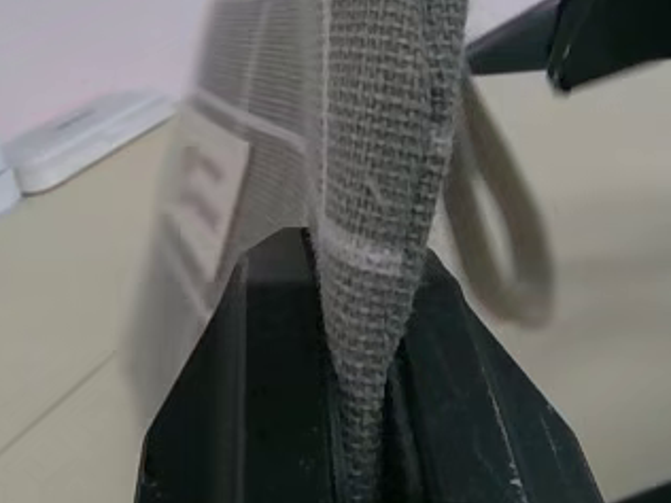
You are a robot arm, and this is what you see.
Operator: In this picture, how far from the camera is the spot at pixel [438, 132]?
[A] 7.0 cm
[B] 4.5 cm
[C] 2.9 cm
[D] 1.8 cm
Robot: A
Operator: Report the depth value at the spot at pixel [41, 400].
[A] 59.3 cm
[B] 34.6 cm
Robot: B
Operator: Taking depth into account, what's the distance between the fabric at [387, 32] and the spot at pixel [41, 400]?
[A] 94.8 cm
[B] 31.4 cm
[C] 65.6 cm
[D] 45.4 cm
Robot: B
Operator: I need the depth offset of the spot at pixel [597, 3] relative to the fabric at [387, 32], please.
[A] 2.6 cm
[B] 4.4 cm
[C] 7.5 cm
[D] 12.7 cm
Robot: D
